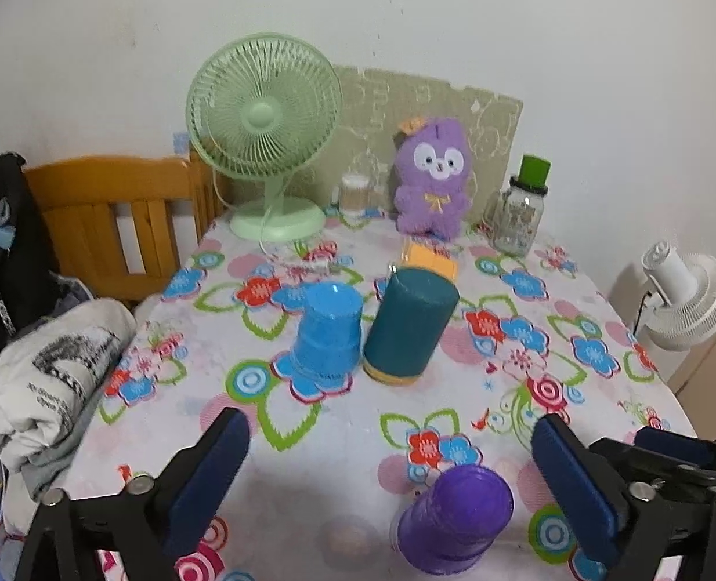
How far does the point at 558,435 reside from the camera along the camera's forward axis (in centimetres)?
8.7

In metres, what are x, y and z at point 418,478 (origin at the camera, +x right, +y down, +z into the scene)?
(0.048, 0.155, 0.263)

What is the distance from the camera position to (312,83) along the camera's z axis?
41.4 cm

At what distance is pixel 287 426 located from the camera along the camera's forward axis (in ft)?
0.973

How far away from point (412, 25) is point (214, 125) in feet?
1.297

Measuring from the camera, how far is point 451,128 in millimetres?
601

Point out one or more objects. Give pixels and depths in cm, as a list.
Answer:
- teal cup (407, 330): 30.5 cm
- floral tablecloth (337, 445): 28.5 cm
- blue cup (328, 336): 31.6 cm

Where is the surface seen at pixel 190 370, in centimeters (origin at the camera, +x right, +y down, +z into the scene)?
(-17.5, 8.0, 33.4)

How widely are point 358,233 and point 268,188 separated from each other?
17.6 centimetres

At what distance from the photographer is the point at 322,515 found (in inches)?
9.05

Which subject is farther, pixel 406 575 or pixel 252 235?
pixel 252 235

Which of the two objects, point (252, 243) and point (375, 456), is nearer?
point (375, 456)

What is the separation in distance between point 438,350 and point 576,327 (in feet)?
0.777

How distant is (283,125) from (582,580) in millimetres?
590

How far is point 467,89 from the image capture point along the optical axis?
579 millimetres

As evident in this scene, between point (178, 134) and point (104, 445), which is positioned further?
point (178, 134)

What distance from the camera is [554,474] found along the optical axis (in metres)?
0.082

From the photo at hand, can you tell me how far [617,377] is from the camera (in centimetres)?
37.0
